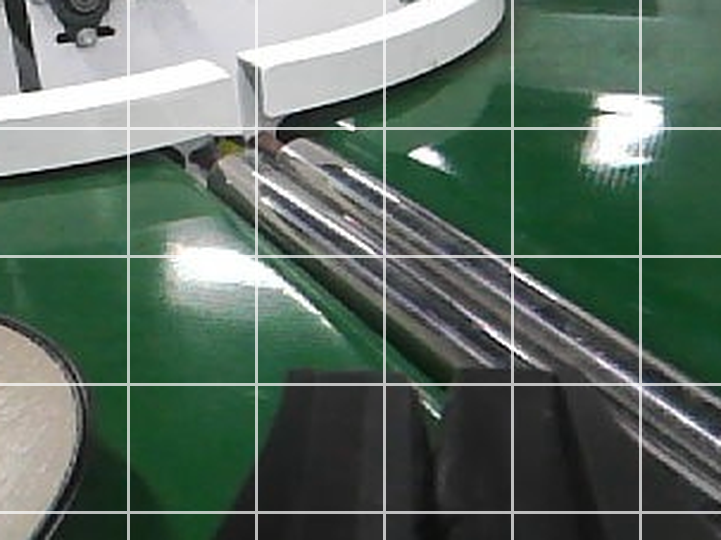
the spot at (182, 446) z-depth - 410mm
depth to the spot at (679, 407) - 414mm
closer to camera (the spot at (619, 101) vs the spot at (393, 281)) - the spot at (393, 281)
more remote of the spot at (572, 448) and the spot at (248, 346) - the spot at (248, 346)
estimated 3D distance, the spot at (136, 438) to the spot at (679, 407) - 188mm
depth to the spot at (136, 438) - 417mm
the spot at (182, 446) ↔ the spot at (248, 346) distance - 65mm
